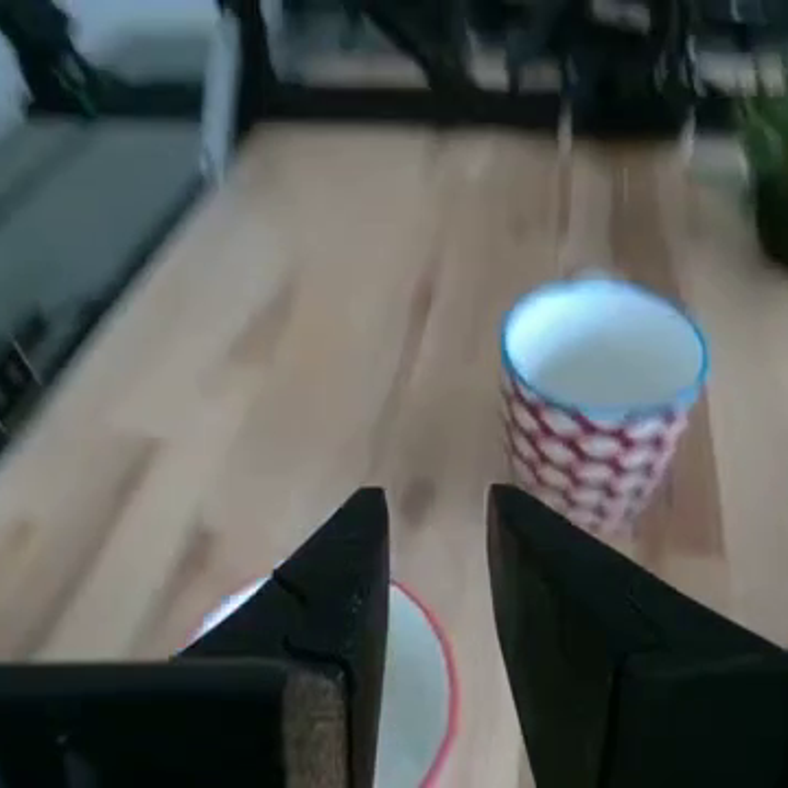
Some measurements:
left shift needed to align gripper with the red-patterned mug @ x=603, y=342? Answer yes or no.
no

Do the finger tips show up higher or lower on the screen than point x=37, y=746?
higher

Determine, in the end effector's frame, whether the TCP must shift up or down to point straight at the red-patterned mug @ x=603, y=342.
down

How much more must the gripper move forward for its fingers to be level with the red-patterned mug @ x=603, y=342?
22.6 cm

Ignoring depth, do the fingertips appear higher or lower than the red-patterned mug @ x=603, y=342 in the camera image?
lower

